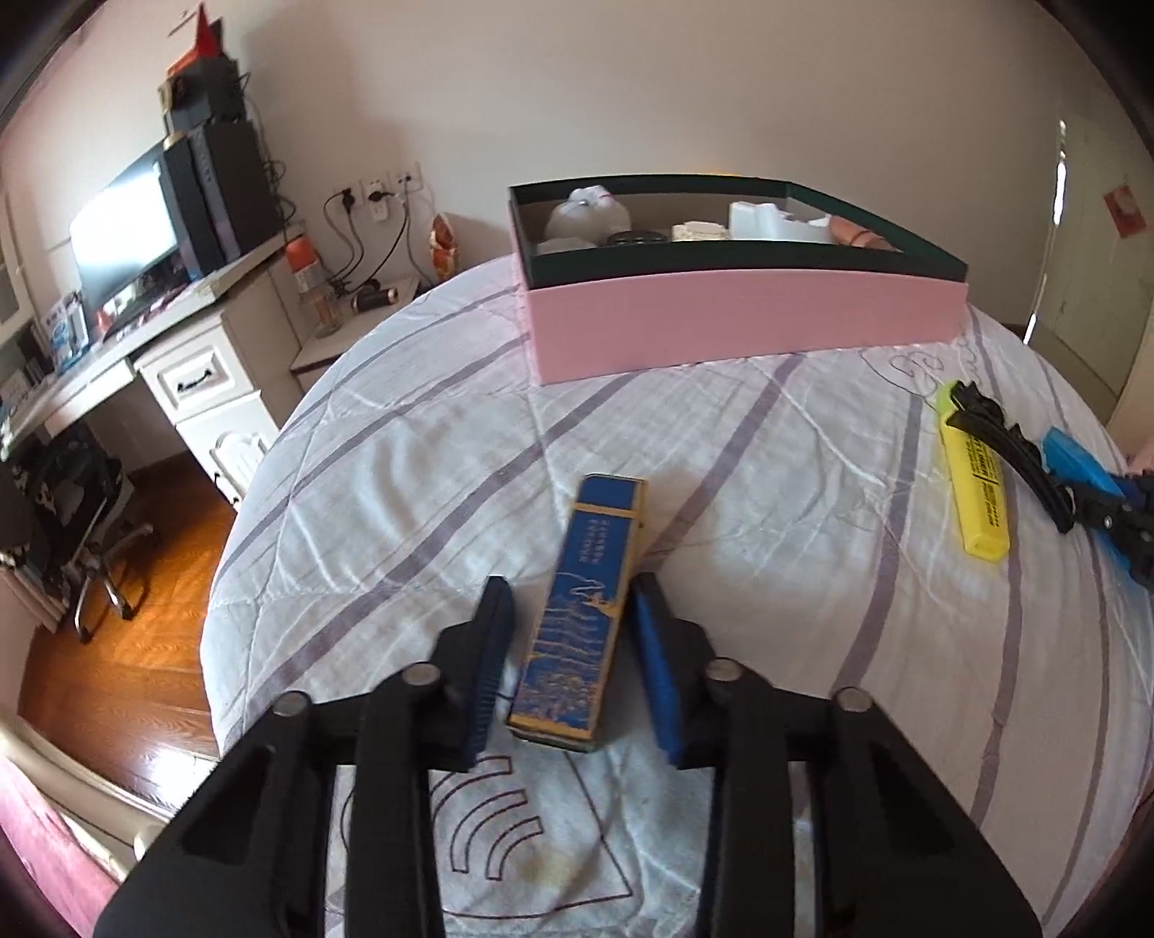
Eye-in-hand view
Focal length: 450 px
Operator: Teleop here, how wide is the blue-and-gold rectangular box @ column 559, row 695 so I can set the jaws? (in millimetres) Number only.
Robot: 18
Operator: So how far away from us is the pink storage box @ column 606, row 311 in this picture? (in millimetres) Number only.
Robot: 178
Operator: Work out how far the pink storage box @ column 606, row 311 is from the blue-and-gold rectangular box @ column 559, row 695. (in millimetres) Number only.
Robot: 148
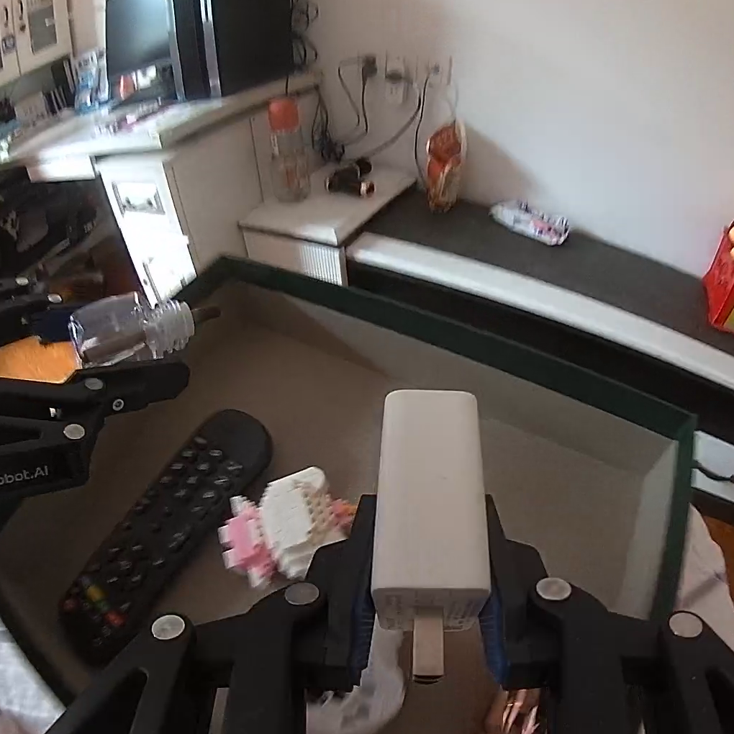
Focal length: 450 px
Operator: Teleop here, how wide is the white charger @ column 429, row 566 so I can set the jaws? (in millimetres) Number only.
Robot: 22
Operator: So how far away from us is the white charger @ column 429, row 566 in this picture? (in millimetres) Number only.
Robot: 78
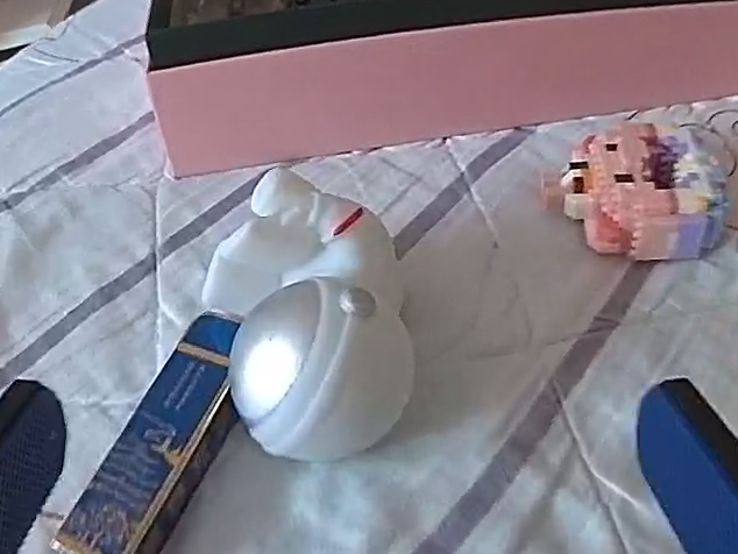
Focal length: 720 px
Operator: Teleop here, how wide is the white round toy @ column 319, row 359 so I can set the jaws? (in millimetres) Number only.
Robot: 42
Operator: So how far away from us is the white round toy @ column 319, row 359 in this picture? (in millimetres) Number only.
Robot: 150
